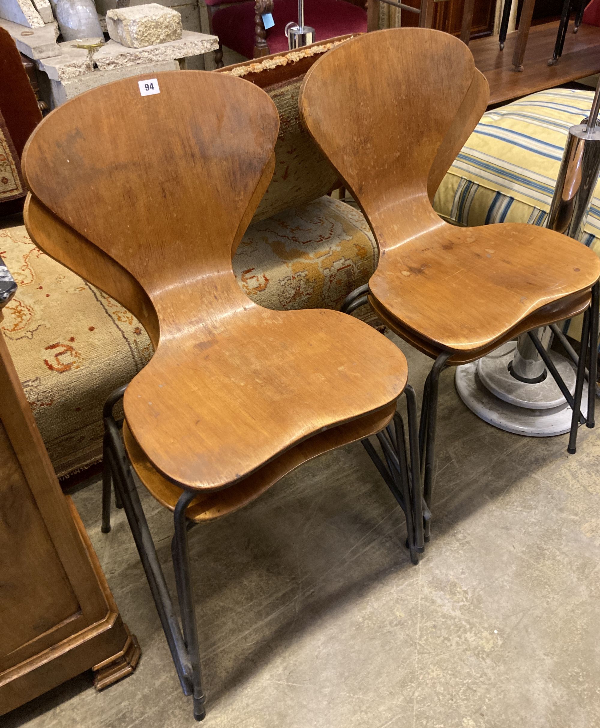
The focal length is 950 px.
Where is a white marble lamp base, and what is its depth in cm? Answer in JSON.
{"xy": [517, 395], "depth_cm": 184.1}
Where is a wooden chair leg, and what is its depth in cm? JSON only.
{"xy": [220, 45], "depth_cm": 319.7}
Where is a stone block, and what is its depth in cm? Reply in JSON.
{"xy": [102, 79], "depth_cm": 270.6}
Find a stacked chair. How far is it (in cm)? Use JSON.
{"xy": [198, 316], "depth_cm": 145.5}
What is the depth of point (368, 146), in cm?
155.6
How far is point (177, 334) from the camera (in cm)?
143.2
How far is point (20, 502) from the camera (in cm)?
124.3
